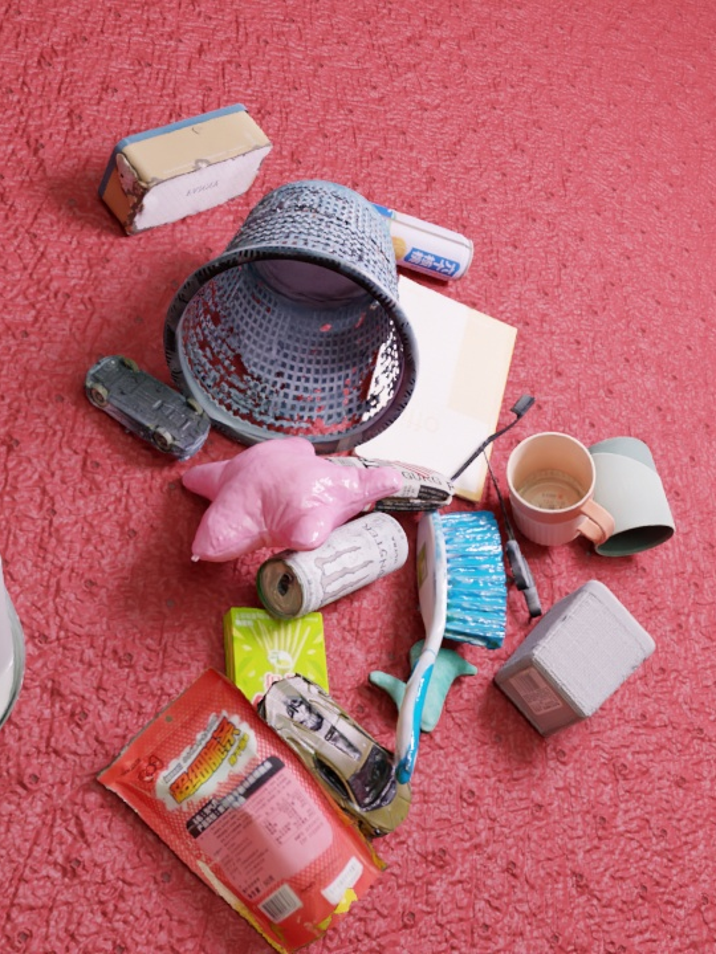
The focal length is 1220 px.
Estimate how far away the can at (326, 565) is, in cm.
107.0
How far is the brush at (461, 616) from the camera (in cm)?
107.9
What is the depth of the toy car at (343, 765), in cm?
98.3
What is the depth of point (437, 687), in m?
1.072
